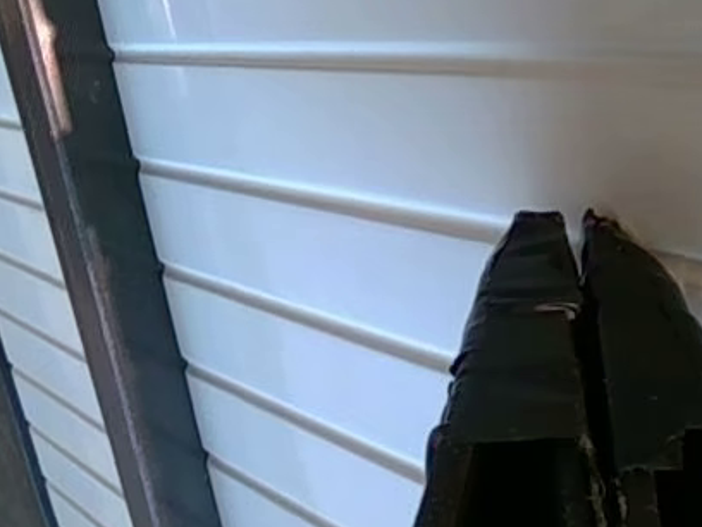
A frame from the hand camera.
How much distance separates the camera from the bar handle seen at 50,119? Tell me briefly.
Somewhere near 23.0 cm.
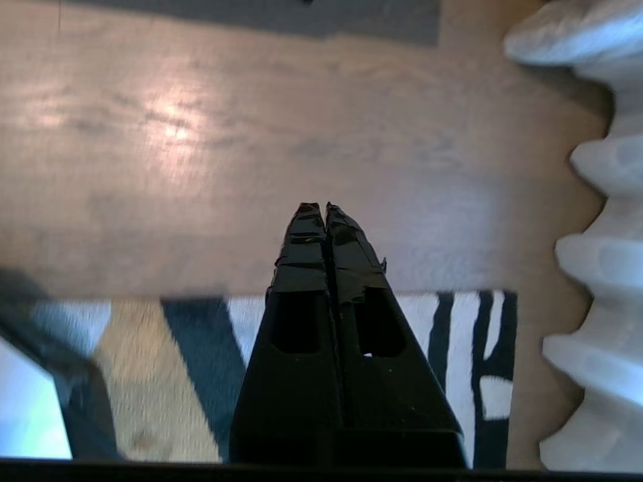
How much distance separates the camera from the striped rug seen at 454,347? Tell me briefly.
Somewhere near 76.4 cm.
